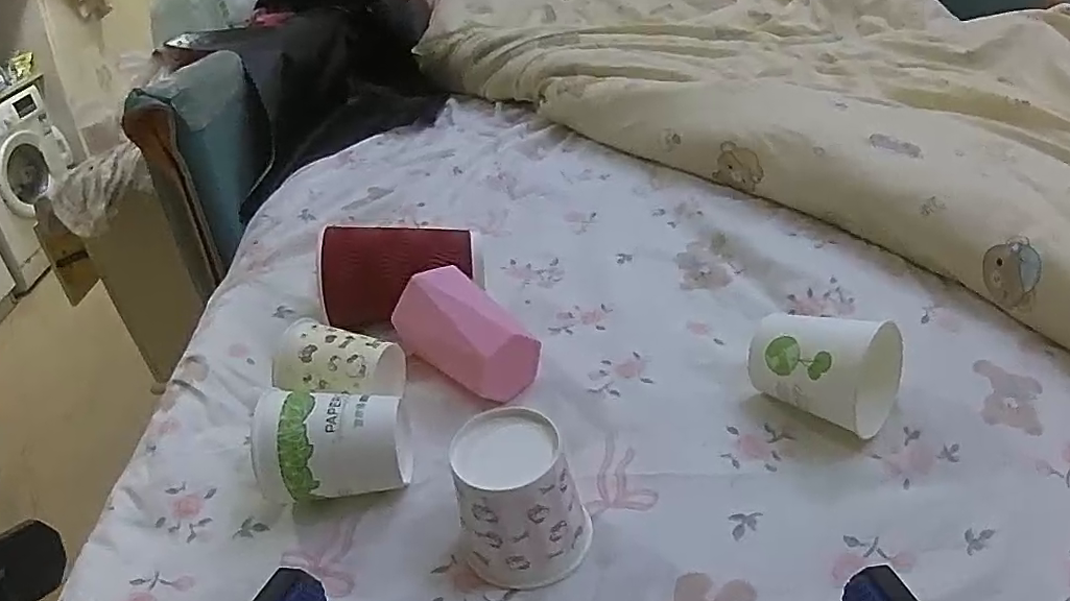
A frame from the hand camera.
is the patterned white paper cup at (524, 520) narrow enough for a gripper opening of 10 centimeters?
a) Yes
b) No
Answer:
a
Image-space vertical direction needed to move the dark red ribbed paper cup at (367, 265) onto the patterned white paper cup at (524, 520): up or down?
a) down
b) up
Answer:
a
Is the patterned white paper cup at (524, 520) at a smaller or larger distance from the camera than the dark red ribbed paper cup at (367, 265)? Choose closer or farther.
a) farther
b) closer
Answer:
b
